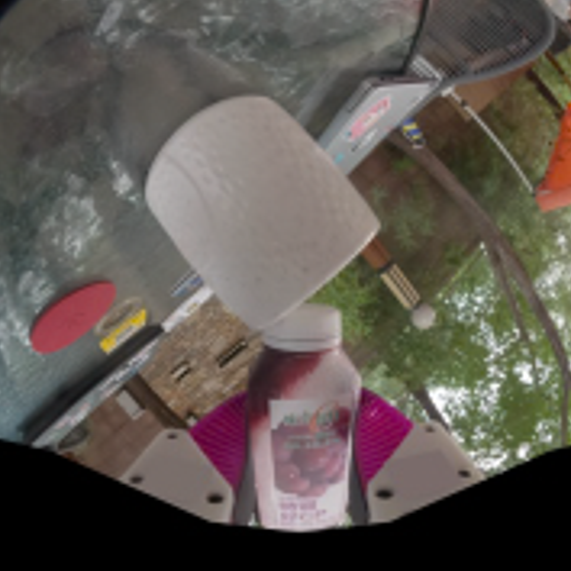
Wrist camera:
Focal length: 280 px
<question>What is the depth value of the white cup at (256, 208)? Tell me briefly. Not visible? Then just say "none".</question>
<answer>From the viewpoint of this photo, the white cup at (256, 208) is 12.4 centimeters away.</answer>
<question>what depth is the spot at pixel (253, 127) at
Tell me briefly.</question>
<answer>The spot at pixel (253, 127) sits 12.5 centimeters from the camera.</answer>
